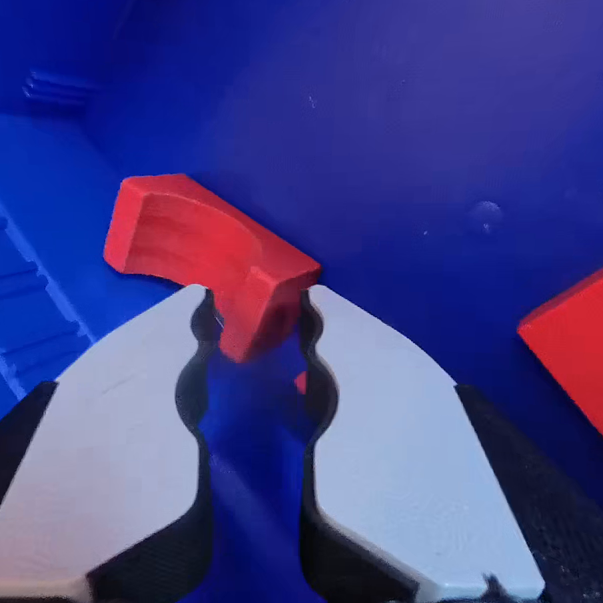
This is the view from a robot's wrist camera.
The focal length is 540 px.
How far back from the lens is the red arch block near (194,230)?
165mm.
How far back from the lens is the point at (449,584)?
63mm.
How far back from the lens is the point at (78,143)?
199mm.
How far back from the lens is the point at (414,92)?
147mm.
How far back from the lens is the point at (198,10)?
170mm.
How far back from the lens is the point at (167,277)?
173mm.
